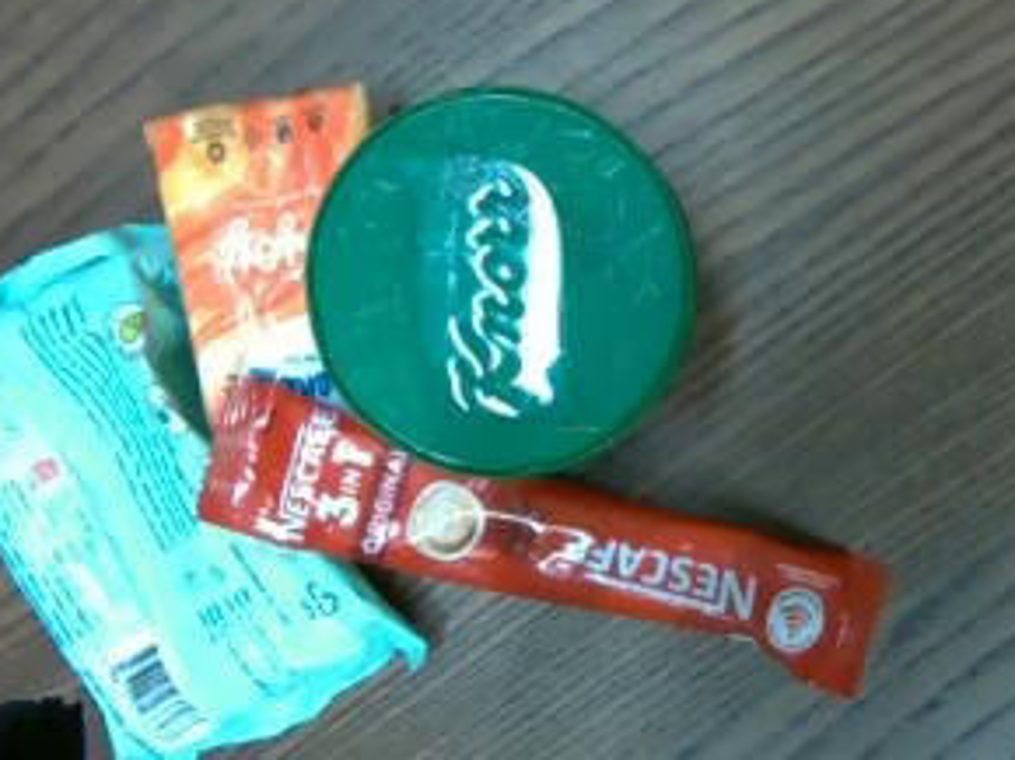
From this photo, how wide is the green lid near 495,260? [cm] About 6.6cm
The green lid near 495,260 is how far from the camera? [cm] About 19.1cm
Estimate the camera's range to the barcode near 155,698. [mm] About 264mm
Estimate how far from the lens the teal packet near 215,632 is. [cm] About 26.0cm
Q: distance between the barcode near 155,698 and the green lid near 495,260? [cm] About 15.0cm
